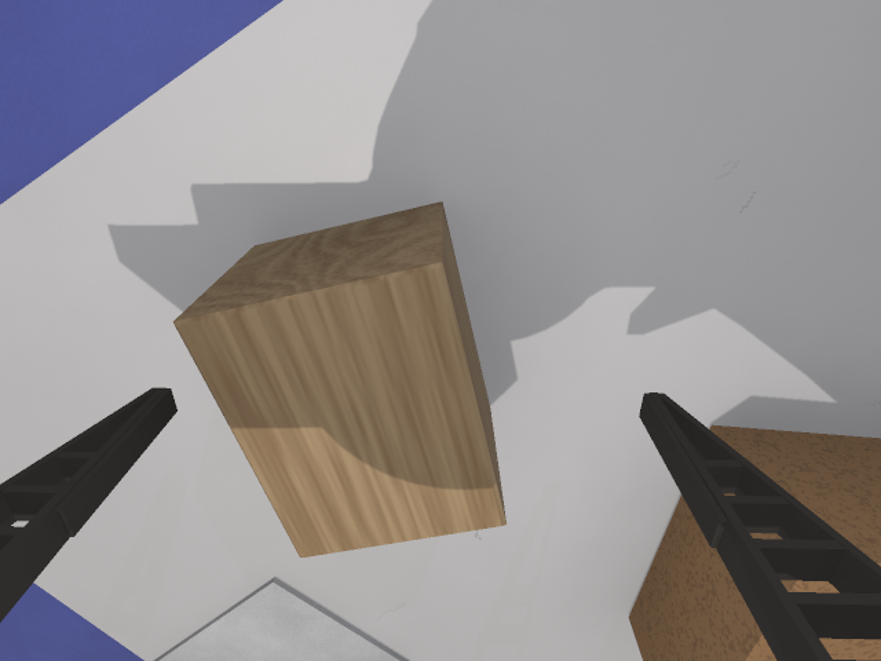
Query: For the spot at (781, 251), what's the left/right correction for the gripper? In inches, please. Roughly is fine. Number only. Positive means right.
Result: +3
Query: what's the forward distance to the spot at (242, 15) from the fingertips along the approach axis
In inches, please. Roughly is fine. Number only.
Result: 1
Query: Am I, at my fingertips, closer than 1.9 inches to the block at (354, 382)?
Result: Yes
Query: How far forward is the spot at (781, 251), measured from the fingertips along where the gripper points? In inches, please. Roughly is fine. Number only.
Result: 1
